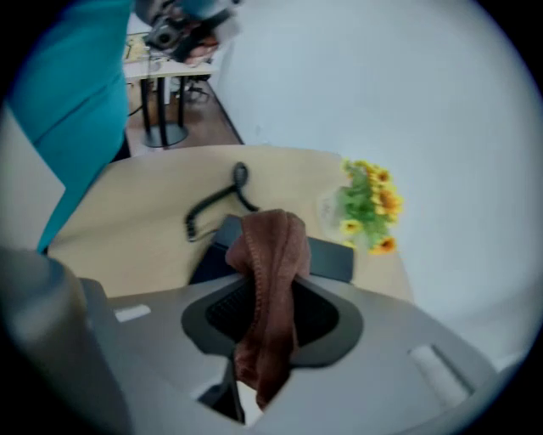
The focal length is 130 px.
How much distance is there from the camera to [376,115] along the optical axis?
395 millimetres

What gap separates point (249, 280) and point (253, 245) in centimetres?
2.9

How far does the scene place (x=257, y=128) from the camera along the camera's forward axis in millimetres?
1089

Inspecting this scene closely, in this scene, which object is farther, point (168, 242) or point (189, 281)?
point (168, 242)

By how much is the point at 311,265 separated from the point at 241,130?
1.621 meters

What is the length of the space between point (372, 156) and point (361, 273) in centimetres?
52.4

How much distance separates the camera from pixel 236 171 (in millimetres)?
222

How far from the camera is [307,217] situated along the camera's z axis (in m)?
0.283

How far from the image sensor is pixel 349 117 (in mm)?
492

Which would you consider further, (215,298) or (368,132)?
(368,132)

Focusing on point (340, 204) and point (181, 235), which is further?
point (340, 204)

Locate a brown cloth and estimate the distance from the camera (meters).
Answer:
(270, 251), 0.101 meters

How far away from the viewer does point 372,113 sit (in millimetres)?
404

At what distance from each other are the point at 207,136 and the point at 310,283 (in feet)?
6.078

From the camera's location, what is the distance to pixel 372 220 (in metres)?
0.185

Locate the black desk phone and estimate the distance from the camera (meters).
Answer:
(333, 259), 0.145 meters

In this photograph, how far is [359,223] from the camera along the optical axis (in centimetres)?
17.7

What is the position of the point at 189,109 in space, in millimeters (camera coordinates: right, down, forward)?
(-1357, -1731, 1532)

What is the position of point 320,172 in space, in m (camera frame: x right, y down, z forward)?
(0.161, -0.139, 0.402)

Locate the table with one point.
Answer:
(136, 234)
